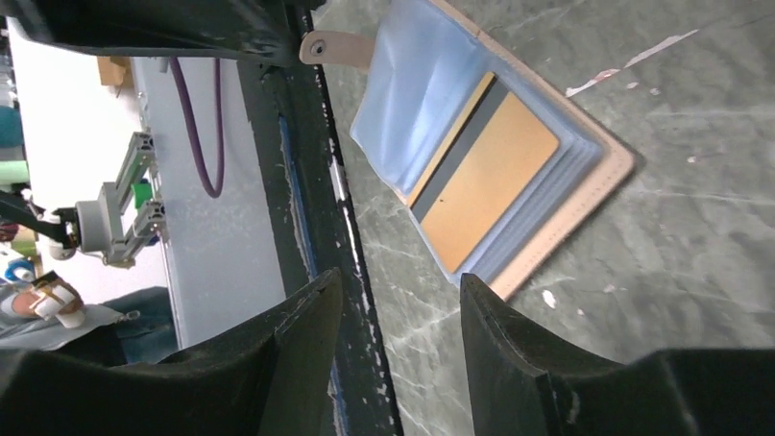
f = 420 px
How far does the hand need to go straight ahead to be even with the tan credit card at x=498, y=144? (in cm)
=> Around 6.8 cm.
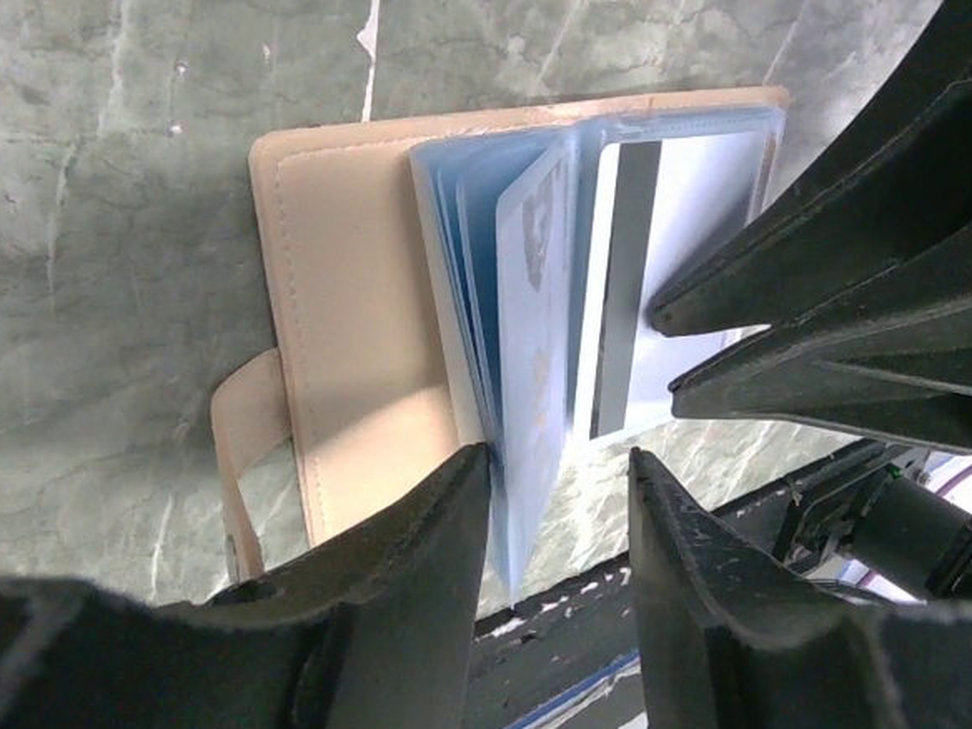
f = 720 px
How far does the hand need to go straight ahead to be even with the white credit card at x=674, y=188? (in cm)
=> Around 7.3 cm.
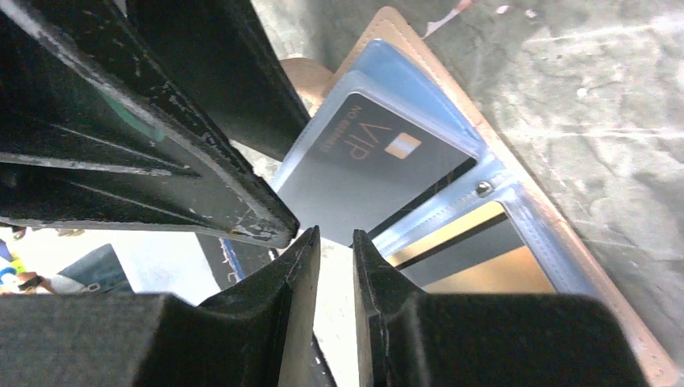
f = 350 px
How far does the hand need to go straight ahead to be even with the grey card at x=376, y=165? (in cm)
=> Around 1.1 cm.
